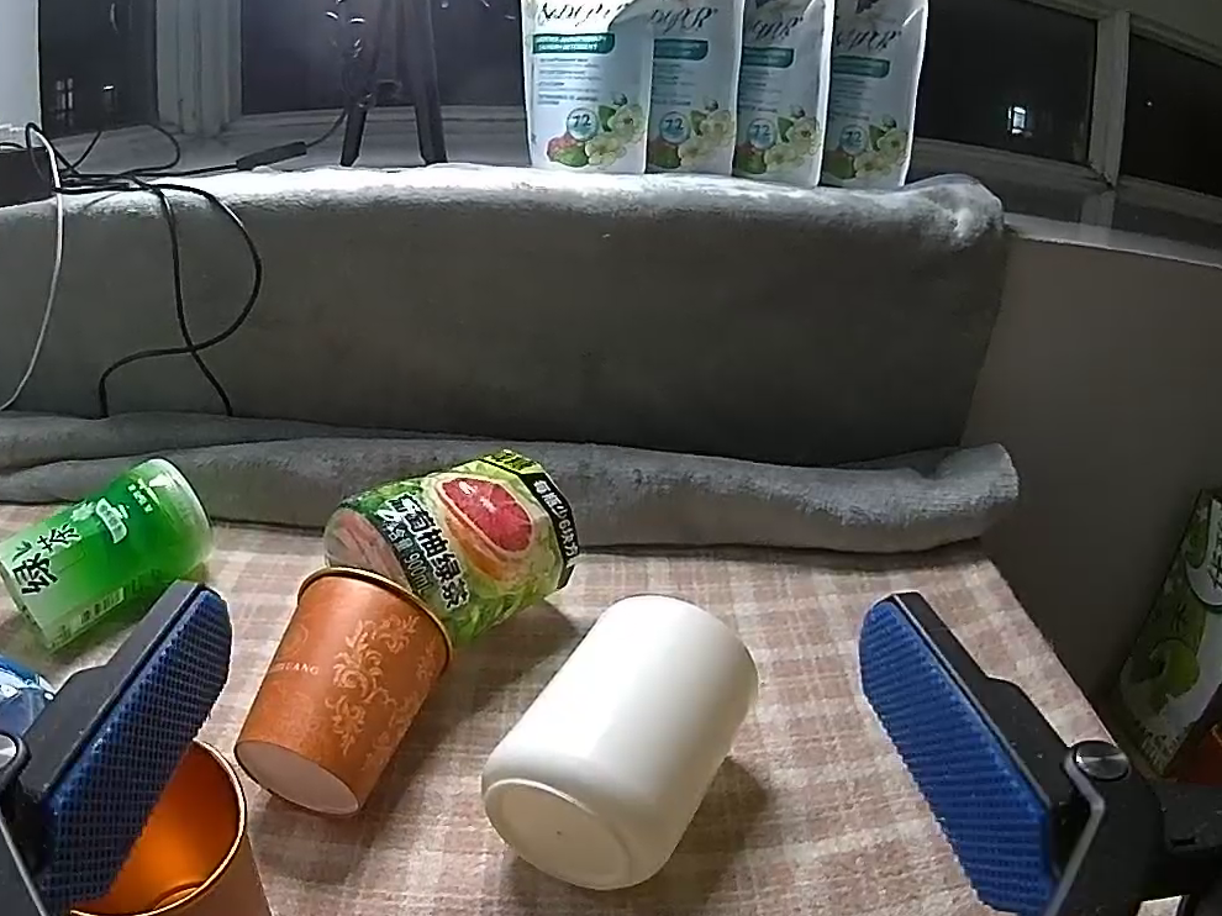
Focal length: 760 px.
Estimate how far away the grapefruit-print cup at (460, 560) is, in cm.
34.2
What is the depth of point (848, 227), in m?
0.411
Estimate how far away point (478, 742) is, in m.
0.298
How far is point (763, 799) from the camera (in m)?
0.264
